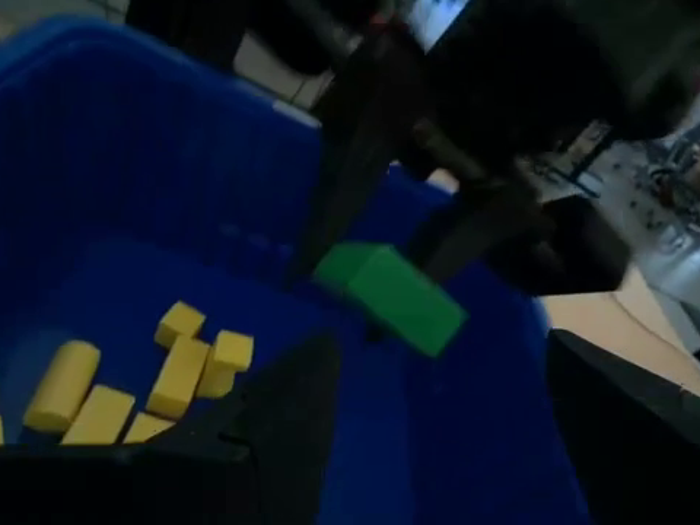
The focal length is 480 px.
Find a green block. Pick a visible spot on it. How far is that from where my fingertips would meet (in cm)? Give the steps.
Where the fingertips would meet: pixel (440, 344), depth: about 10.9 cm
Green block: pixel (390, 299), depth: about 12.5 cm
Forward = object depth - fingertip depth = 12.5 - 10.9 = 1.6 cm
Right of the fingertips: about -1.2 cm
Down from the fingertips: about -0.9 cm
Straight-line distance = sqrt(forward^2 + right^2 + down^2) = sqrt(1.6^2 + (-1.2)^2 + (-0.9)^2) = 2.2 cm
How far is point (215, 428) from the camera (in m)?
0.061
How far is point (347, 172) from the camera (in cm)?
16.9
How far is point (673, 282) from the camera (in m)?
3.650
